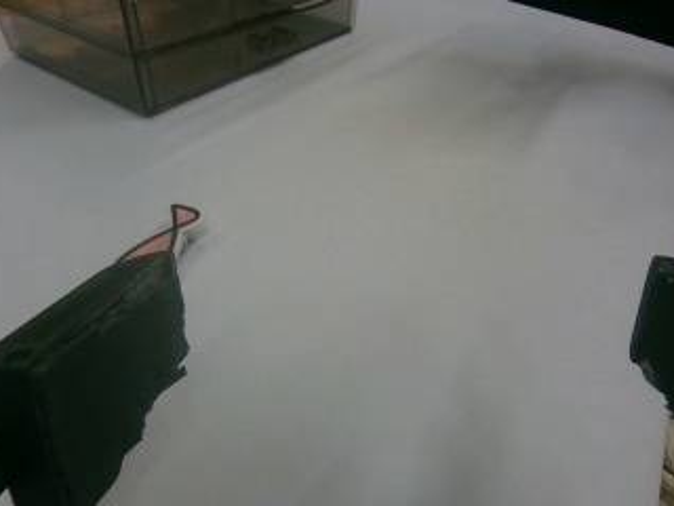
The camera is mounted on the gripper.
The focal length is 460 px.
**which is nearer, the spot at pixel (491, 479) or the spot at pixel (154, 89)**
the spot at pixel (491, 479)

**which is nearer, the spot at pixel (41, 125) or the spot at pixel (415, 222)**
the spot at pixel (415, 222)

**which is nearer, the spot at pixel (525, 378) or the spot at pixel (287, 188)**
the spot at pixel (525, 378)

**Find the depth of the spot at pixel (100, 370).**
66 millimeters

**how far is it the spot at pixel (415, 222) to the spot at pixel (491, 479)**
125 millimeters

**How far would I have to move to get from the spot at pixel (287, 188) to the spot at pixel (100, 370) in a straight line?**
182 millimeters

